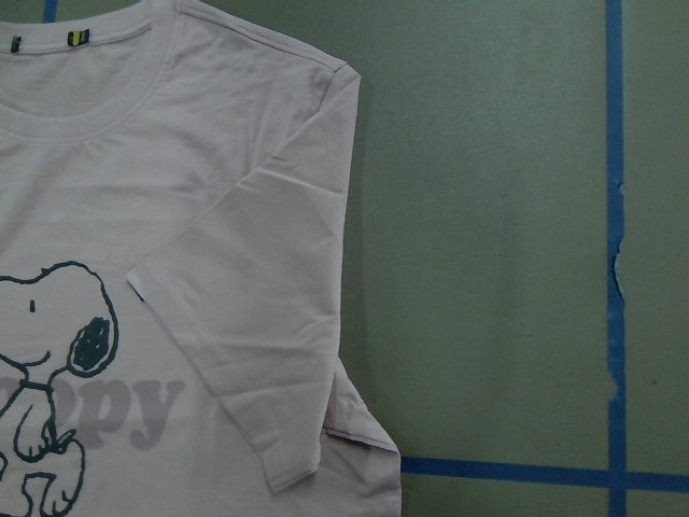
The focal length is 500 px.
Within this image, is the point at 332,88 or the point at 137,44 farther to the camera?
the point at 137,44

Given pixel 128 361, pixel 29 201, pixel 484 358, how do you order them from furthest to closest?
pixel 29 201 → pixel 128 361 → pixel 484 358

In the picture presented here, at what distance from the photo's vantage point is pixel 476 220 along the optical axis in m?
0.318

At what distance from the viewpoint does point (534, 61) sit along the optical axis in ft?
1.069

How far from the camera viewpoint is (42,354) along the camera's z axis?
0.338 meters

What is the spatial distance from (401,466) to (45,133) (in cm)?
33.7

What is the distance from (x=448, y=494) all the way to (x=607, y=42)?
303mm

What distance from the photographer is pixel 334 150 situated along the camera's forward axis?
0.333m

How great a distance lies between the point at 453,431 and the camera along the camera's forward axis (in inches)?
11.95

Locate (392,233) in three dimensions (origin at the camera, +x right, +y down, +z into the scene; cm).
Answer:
(3.0, -1.5, 32.3)

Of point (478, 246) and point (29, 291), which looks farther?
point (29, 291)

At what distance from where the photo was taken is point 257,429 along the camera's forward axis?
316mm

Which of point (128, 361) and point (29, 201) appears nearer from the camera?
point (128, 361)

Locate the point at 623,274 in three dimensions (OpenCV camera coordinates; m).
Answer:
(0.169, 0.010, 0.303)

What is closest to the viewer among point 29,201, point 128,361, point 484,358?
point 484,358

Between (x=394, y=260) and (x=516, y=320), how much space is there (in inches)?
3.29

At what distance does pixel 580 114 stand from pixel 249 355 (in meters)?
0.263

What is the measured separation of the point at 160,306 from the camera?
33.3 cm

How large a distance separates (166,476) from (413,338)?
181 millimetres

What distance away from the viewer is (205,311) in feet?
1.078

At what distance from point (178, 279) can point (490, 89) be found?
24.2 cm

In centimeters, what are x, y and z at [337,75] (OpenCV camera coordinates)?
(-0.6, -12.3, 33.9)

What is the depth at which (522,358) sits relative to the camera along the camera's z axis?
304 millimetres
